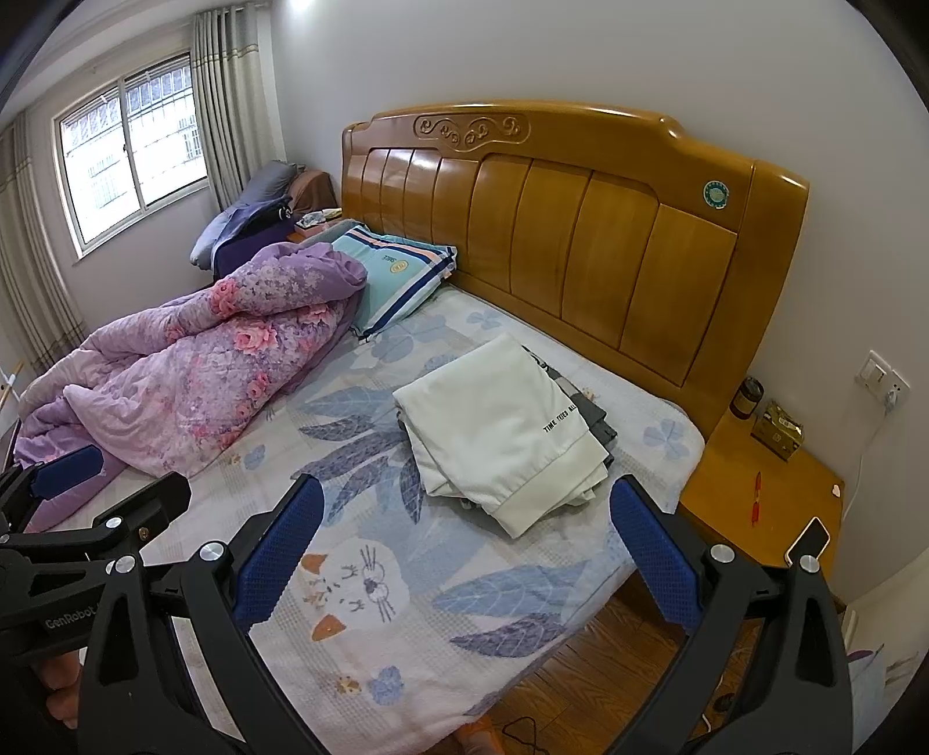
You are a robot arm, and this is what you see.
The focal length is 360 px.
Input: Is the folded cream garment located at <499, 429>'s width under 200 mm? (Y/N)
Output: N.
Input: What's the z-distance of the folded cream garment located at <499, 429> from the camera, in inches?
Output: 24.4 in.
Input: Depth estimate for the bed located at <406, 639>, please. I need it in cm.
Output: 44.2 cm.
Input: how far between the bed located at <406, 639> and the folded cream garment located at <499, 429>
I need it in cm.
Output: 39.1 cm.
